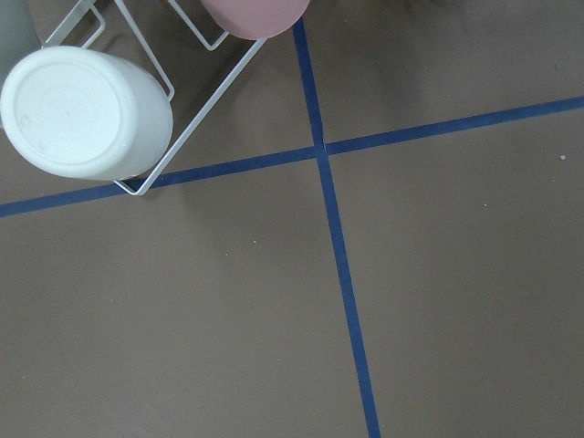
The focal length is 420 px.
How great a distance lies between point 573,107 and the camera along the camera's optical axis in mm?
350

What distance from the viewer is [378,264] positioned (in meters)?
0.350

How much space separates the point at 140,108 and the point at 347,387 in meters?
0.271

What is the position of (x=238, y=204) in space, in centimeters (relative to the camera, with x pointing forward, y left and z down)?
(34.7, 4.4, -1.4)

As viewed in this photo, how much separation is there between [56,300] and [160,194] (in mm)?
121

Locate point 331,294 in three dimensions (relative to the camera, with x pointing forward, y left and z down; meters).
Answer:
(0.350, -0.032, 0.060)

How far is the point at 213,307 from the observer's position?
0.348 metres

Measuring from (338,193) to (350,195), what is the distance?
1.1 centimetres

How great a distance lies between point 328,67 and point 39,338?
0.324 metres

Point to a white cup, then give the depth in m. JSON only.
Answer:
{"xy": [84, 112], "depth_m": 0.187}

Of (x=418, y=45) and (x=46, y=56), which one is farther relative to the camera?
(x=418, y=45)

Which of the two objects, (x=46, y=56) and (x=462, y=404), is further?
(x=462, y=404)

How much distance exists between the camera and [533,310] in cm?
35.4

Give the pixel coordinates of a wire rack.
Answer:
(193, 125)

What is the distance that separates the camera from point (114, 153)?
0.631 feet

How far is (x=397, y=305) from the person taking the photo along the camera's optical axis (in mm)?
352

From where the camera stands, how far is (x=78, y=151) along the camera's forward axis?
0.619ft

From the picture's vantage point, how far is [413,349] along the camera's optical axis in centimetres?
35.3
